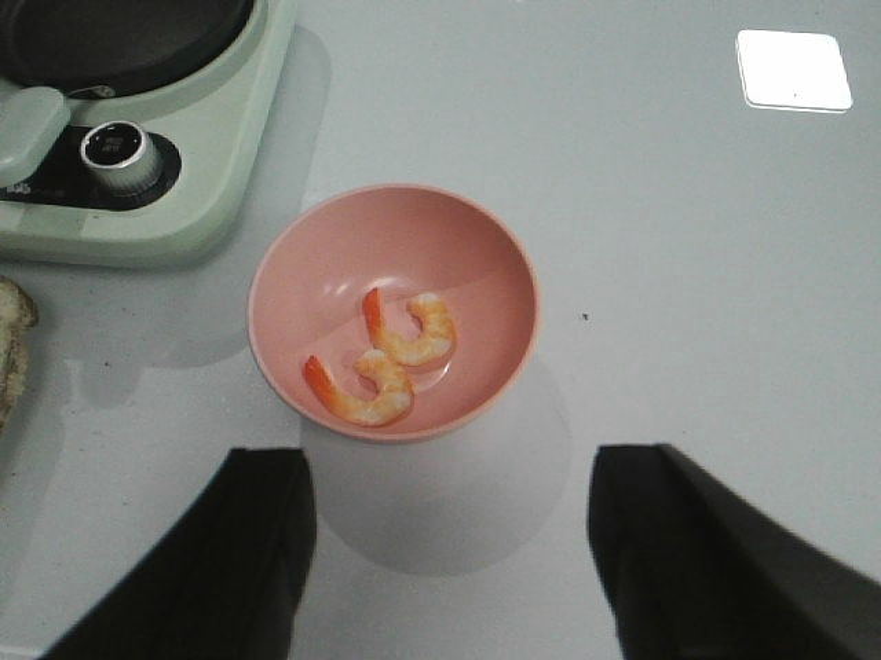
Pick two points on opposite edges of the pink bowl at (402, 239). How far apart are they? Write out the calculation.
Actual span ≈ 13.1 cm
Opposite edges: (248, 312), (537, 312)
Span in pixels = 537 - 248 = 289 px
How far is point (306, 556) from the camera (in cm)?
10.4
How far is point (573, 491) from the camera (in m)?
0.33
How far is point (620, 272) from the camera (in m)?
0.39
